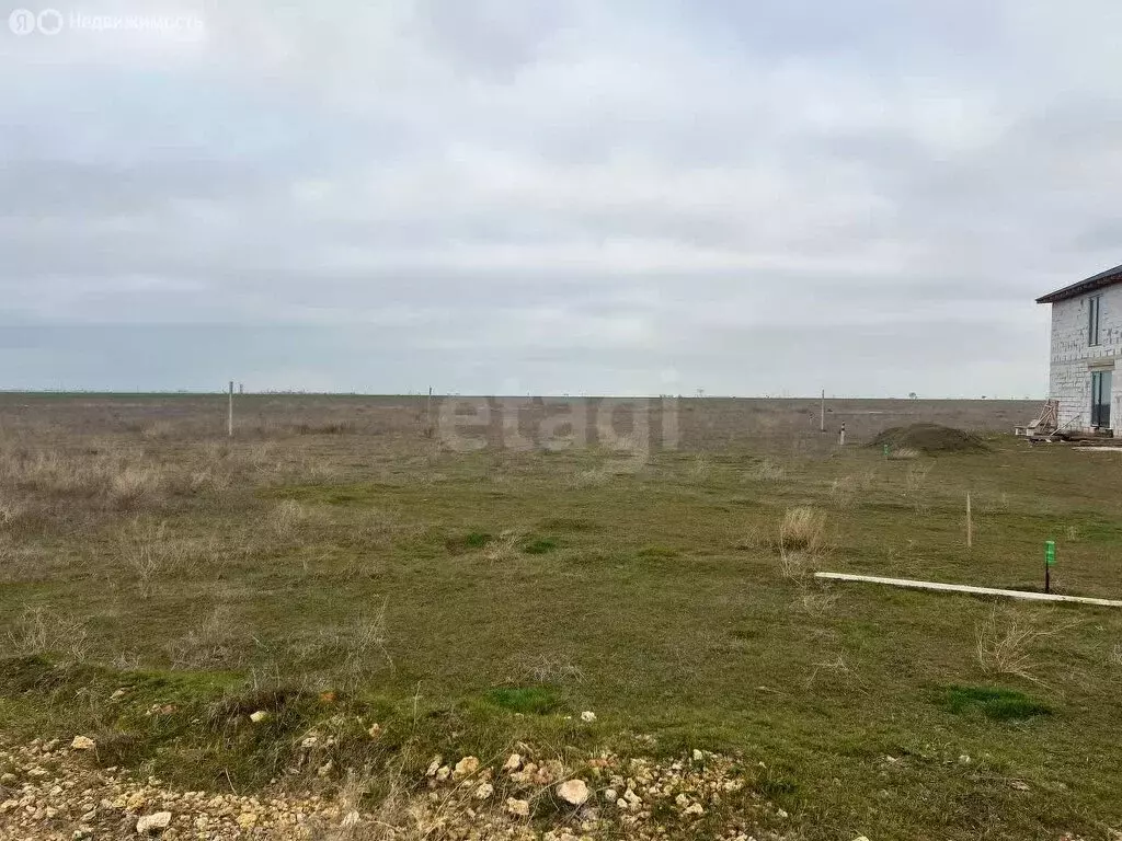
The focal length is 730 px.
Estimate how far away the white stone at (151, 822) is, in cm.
350.8
